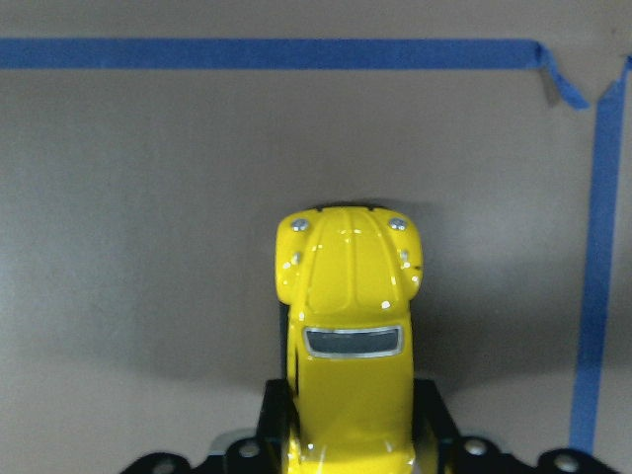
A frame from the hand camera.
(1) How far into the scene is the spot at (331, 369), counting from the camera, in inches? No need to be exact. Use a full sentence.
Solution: In camera coordinates, the spot at (331, 369) has a depth of 5 inches.
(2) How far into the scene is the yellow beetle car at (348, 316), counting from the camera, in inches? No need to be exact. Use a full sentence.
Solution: In camera coordinates, the yellow beetle car at (348, 316) has a depth of 5 inches.
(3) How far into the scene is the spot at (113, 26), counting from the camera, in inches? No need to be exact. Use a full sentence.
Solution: In camera coordinates, the spot at (113, 26) has a depth of 6 inches.
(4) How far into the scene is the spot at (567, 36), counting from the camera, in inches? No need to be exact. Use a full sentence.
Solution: In camera coordinates, the spot at (567, 36) has a depth of 6 inches.
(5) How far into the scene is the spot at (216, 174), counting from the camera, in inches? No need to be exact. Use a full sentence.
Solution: In camera coordinates, the spot at (216, 174) has a depth of 7 inches.
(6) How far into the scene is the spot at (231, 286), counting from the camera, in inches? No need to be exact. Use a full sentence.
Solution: In camera coordinates, the spot at (231, 286) has a depth of 7 inches.
